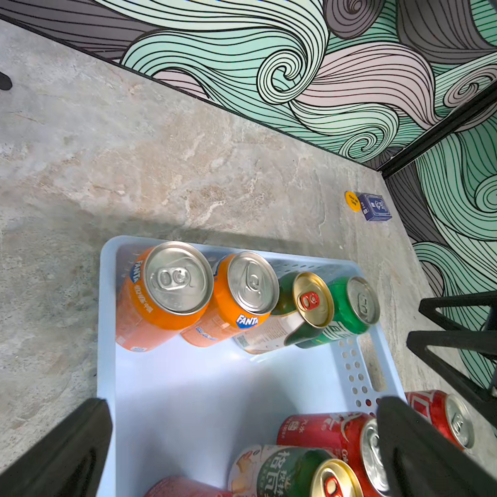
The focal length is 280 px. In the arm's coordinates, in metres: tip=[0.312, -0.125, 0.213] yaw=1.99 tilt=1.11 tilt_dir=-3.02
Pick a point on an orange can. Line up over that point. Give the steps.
Orange can: pixel (166, 292)
Going straight down, the gripper lands at: (123, 427)
Offset right in the picture ≈ -0.008 m (measured in the arm's xy plane; from this camera angle, the point appears right of the landing spot)
Offset up in the picture ≈ 0.075 m
Picture right, in the arm's axes = (cos(yaw), sin(yaw)) = (cos(1.99), sin(1.99)) = (-0.407, 0.913)
Picture up, in the arm's axes = (-sin(yaw), cos(yaw)) = (-0.913, -0.407)
Move = offset right × picture right + offset up × picture up = -0.008 × (-0.407, 0.913) + 0.075 × (-0.913, -0.407) = (-0.065, -0.038) m
Target = tip + move = (0.312, -0.125) + (-0.065, -0.038) = (0.247, -0.163) m
Length of the move = √((-0.065)² + (-0.038)²) = 0.075 m
Lined up already (within 0.02 m)? 0.075 ≥ 0.02, so no
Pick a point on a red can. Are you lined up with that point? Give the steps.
Red can: pixel (439, 406)
Going straight down, the gripper lands at: (123, 427)
Offset right in the picture ≈ 0.335 m
Offset up in the picture ≈ 0.023 m
Picture right, in the arm's axes = (cos(yaw), sin(yaw)) = (cos(1.99), sin(1.99)) = (-0.407, 0.913)
Picture up, in the arm's axes = (-sin(yaw), cos(yaw)) = (-0.913, -0.407)
Move = offset right × picture right + offset up × picture up = 0.335 × (-0.407, 0.913) + 0.023 × (-0.913, -0.407) = (-0.157, 0.296) m
Target = tip + move = (0.312, -0.125) + (-0.157, 0.296) = (0.155, 0.171) m
Length of the move = √((-0.157)² + 0.296²) = 0.335 m
Lined up (within 0.02 m)? 0.335 ≥ 0.02, so no
